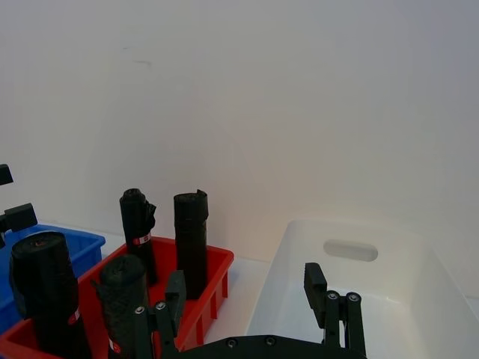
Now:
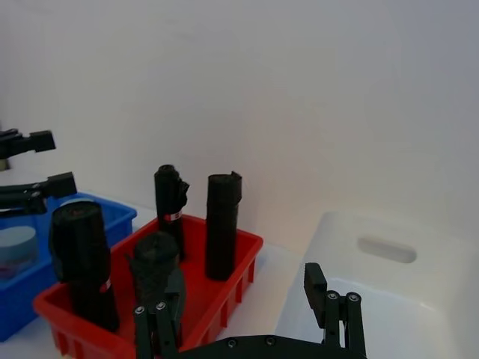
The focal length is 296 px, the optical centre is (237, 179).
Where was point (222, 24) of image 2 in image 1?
[177, 49]
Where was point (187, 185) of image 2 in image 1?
[154, 207]
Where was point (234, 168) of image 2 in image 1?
[199, 187]
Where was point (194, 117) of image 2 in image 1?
[157, 140]
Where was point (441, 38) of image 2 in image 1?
[374, 55]
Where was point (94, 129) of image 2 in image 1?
[55, 159]
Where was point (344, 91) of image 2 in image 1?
[296, 106]
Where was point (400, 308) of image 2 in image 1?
[368, 305]
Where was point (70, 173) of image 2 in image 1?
[29, 205]
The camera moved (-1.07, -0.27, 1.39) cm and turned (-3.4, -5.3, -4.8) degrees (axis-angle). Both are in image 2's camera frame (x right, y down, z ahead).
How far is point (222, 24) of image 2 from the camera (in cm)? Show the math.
In image 1: (177, 49)
Lens distortion: small
With the camera's turn undone = (177, 49) rotated by (3.4, 5.3, 4.8) degrees = (216, 26)
Shift in x = 216 - 222 = -6 px, too small to triangulate
Estimated depth ≈ 44.6 cm
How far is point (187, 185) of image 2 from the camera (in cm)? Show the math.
In image 1: (154, 207)
Lens distortion: small
With the camera's turn undone = (154, 207) rotated by (3.4, 5.3, 4.8) degrees = (182, 183)
Shift in x = 182 - 187 = -5 px, too small to triangulate
Estimated depth ≈ 43.0 cm
